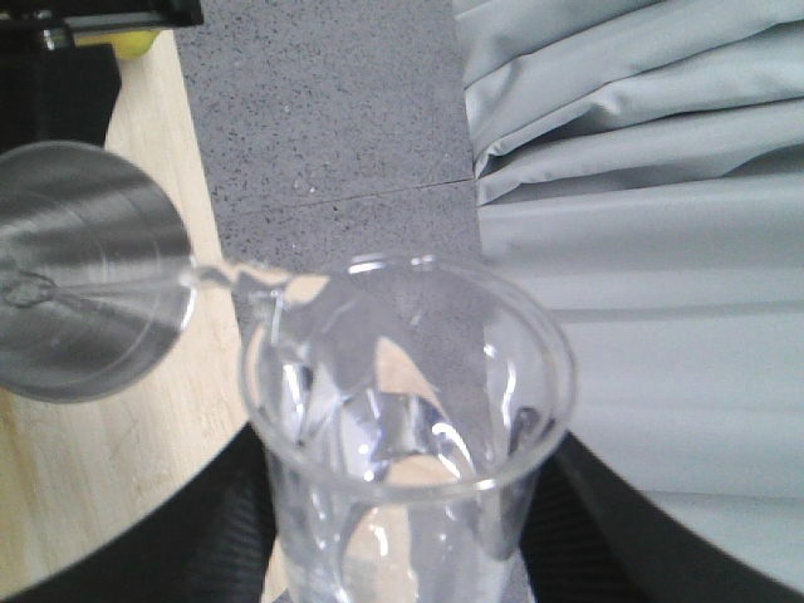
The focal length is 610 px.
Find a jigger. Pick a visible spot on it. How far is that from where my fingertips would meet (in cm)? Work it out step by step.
Where the fingertips would meet: at (410, 455), depth ≈ 11.7 cm
Jigger: at (88, 222), depth ≈ 11.9 cm
Ahead = object depth − fingertip depth = 11.9 − 11.7 = 0.2 cm
Right of the fingertips ≈ -6.2 cm
Down from the fingertips ≈ -4.4 cm
Straight-line distance = √(ahead² + right² + down²) = √(0.2² + (-6.2)² + (-4.4)²) = 7.6 cm
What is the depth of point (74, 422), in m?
0.254
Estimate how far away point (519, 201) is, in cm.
58.0
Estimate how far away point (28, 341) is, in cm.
11.2
